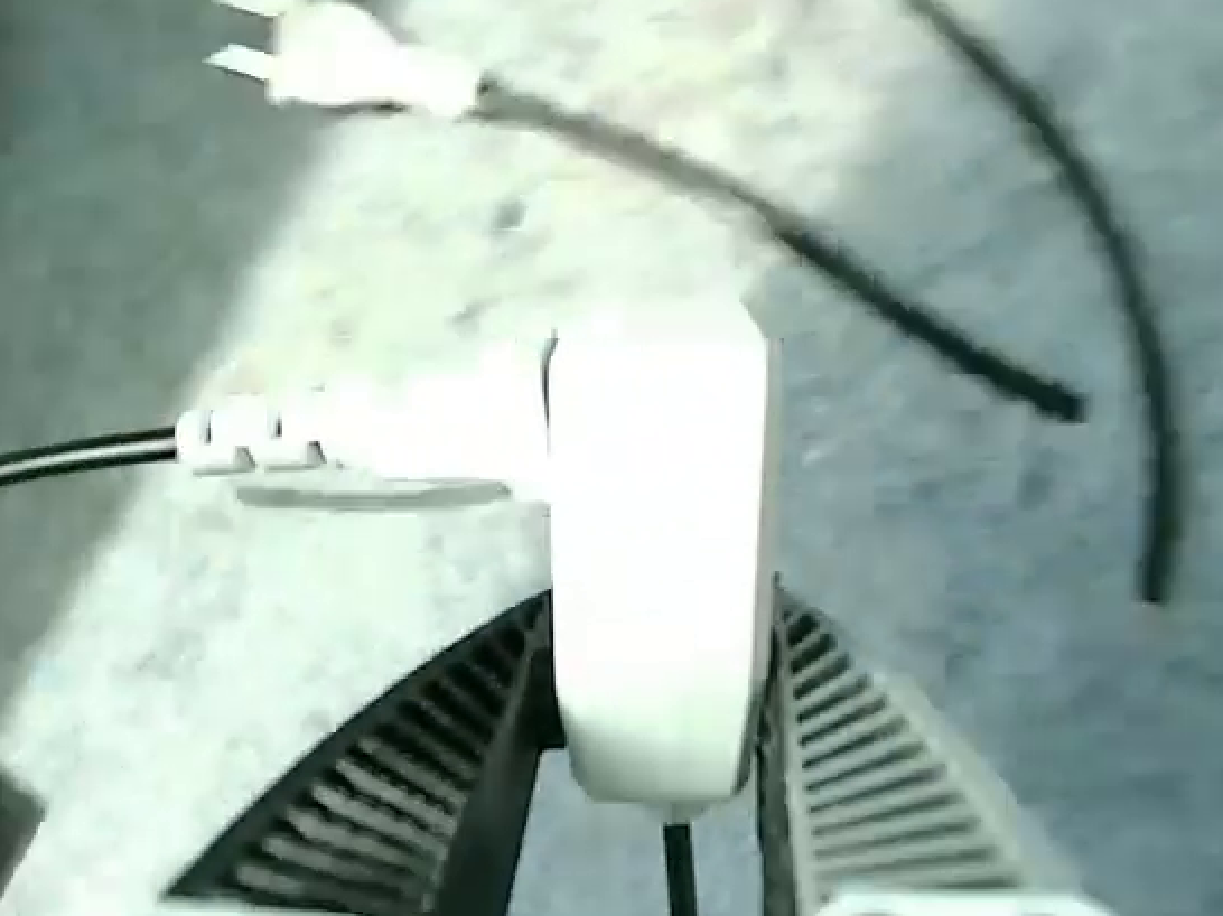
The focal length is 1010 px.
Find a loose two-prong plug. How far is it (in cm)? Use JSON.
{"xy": [334, 59], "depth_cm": 21.1}
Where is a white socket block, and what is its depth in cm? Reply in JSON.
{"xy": [657, 460], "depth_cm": 10.4}
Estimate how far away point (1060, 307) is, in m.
0.18
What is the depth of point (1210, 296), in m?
0.18
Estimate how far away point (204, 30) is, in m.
0.22
